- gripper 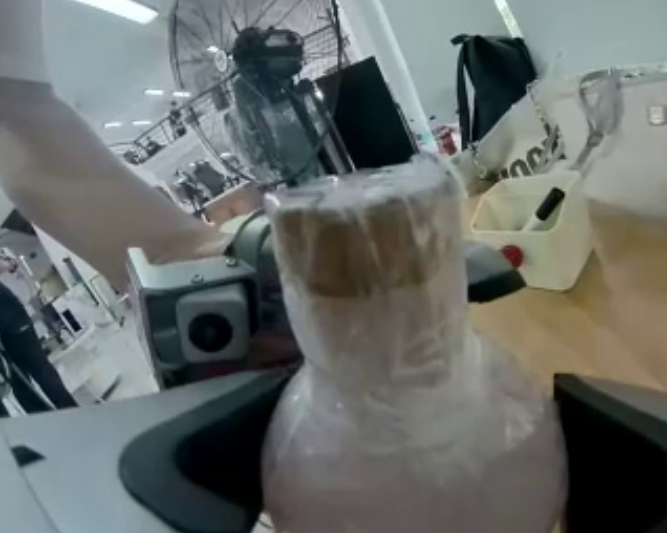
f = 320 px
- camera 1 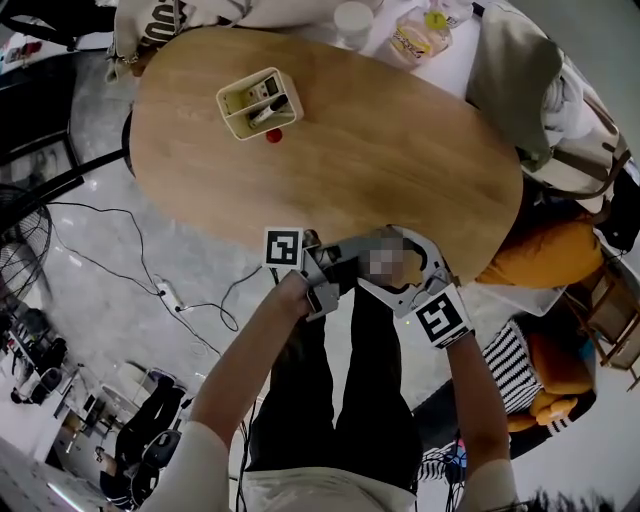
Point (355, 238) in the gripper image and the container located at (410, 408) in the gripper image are 1.8 in apart.
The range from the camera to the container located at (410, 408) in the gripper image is 3.0 in.
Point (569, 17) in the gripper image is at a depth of 18.1 in.
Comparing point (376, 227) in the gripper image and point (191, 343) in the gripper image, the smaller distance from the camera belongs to point (376, 227) in the gripper image.
